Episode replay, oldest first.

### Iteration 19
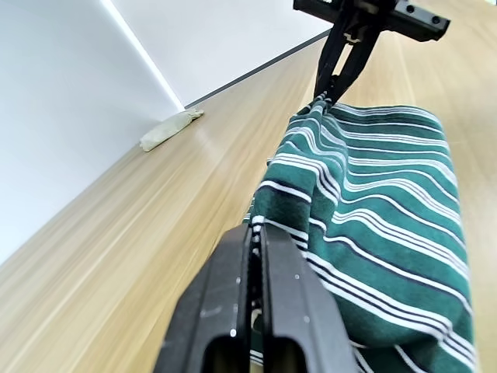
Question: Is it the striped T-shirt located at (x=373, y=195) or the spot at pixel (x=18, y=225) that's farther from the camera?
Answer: the spot at pixel (x=18, y=225)

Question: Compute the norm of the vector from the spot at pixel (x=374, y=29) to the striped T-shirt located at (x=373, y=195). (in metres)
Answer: around 0.156 meters


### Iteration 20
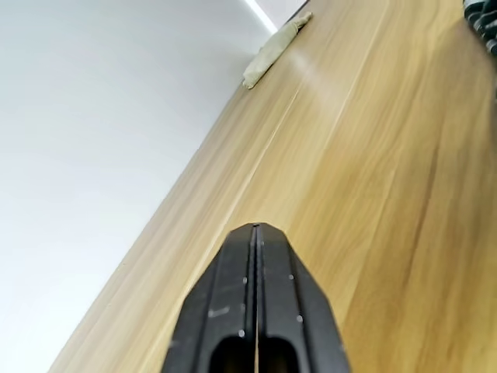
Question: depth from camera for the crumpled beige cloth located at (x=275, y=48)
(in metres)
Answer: around 0.618 meters

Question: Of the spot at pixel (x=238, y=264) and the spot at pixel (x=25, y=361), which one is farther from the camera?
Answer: the spot at pixel (x=25, y=361)

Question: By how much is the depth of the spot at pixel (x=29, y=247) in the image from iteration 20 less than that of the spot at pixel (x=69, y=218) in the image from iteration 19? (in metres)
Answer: 0.098 meters

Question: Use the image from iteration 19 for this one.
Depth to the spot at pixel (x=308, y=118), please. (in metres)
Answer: around 0.178 meters

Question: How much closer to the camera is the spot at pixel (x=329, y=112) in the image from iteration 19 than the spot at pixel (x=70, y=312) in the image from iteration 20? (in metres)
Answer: 0.290 meters

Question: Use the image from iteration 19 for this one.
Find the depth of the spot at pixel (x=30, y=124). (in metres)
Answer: around 0.603 meters

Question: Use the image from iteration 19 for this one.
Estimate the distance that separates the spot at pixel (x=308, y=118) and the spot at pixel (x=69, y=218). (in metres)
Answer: around 0.636 meters

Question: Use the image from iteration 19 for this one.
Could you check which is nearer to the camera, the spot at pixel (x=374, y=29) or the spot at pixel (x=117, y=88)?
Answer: the spot at pixel (x=374, y=29)

